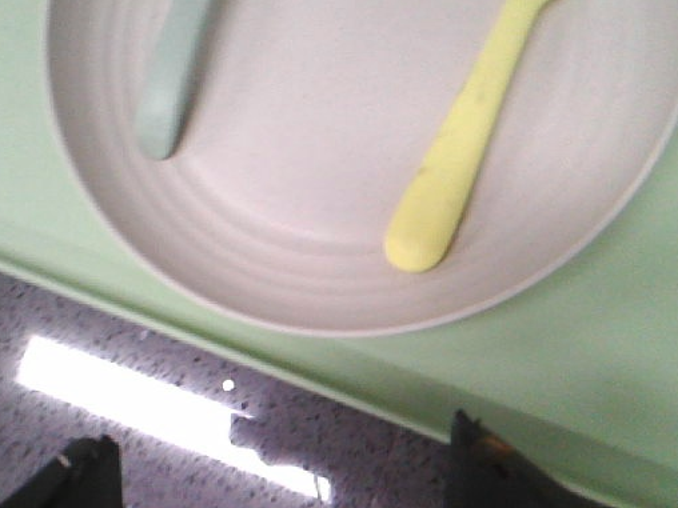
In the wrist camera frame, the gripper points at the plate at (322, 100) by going up.
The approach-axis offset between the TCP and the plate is 17 centimeters.
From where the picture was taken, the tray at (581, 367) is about 24 centimeters away.
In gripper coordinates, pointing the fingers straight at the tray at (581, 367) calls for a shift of 11 centimeters to the right and 3 centimeters down.
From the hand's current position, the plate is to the right.
